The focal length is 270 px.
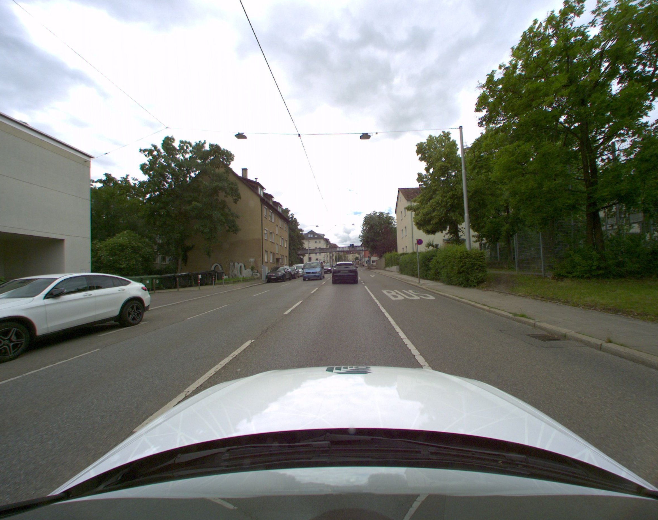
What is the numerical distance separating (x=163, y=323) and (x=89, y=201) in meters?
18.3

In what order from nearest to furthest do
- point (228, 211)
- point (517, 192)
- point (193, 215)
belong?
point (517, 192) → point (193, 215) → point (228, 211)

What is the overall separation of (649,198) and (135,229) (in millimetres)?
41662

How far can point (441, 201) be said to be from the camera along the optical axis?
22.0 metres

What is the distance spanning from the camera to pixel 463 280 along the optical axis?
1362 cm

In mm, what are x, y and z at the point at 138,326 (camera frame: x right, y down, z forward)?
(-5473, 1892, 8175)

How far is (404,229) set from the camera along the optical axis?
41.3 meters

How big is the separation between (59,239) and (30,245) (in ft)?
7.42

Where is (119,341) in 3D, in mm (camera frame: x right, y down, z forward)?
(-4626, 1780, 6307)

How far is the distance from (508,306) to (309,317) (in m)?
5.95

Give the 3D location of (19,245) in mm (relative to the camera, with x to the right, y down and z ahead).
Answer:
(-19937, -932, 18806)

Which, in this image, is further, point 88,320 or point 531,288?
point 531,288

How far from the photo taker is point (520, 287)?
10714 mm

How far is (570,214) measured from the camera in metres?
12.6

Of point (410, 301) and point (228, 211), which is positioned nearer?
point (410, 301)

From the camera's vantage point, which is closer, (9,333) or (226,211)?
(9,333)

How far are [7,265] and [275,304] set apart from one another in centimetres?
2017

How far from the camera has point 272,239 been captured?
38788 mm

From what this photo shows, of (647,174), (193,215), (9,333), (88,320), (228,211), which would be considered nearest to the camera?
(9,333)

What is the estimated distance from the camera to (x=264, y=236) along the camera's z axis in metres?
35.4

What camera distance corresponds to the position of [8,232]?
1571cm

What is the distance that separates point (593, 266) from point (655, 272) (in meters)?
1.88

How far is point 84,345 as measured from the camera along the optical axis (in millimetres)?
6151
